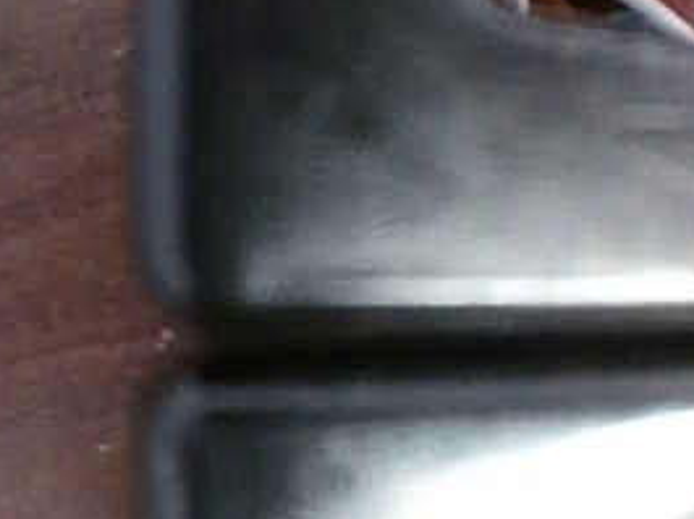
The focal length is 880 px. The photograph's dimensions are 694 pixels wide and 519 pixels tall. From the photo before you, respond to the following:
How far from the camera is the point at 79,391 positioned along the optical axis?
6.59 inches

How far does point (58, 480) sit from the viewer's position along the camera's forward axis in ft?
0.548

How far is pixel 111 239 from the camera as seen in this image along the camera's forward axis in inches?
6.60

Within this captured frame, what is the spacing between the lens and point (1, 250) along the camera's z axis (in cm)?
16.4

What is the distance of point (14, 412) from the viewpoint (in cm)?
16.5
